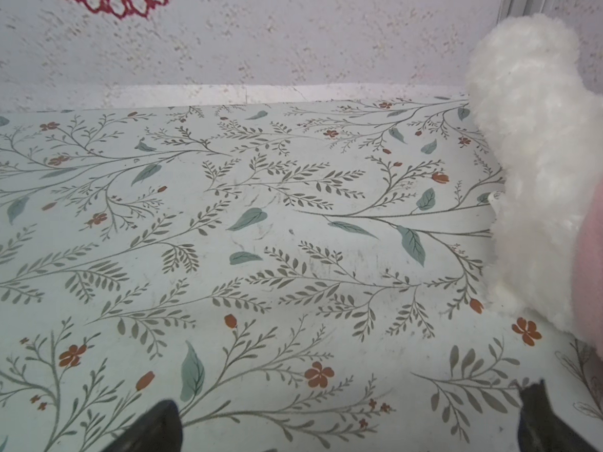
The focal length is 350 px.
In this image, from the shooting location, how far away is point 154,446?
0.09 metres

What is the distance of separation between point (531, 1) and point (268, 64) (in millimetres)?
330

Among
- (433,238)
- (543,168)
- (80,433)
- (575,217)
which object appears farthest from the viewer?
(433,238)

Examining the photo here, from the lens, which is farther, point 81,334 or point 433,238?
point 433,238

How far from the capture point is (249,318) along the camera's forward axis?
22.0 cm

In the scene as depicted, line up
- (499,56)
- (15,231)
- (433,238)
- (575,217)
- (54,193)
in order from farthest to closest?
(54,193)
(15,231)
(433,238)
(499,56)
(575,217)

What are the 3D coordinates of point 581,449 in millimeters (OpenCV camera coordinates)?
(60, 45, 66)

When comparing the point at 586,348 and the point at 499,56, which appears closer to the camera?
the point at 586,348

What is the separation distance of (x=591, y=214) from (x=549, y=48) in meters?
0.12

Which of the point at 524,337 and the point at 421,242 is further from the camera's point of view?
the point at 421,242

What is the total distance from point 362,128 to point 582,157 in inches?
9.88

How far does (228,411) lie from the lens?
0.599 ft

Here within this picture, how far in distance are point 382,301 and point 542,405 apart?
0.456 feet

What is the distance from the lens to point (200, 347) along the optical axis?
210 millimetres

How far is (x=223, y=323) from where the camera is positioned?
22.0 cm

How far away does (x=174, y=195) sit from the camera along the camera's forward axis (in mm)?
315

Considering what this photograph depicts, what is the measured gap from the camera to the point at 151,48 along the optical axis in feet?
1.46

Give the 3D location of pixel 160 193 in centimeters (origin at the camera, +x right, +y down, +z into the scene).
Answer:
(-11.7, -2.6, 31.8)

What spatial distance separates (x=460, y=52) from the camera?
0.44 meters

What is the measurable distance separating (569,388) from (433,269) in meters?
0.10

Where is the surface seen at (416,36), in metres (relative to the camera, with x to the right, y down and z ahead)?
(0.152, -0.230, 0.432)

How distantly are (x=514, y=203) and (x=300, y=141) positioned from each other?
9.29 inches

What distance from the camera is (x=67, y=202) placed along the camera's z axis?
0.32 metres
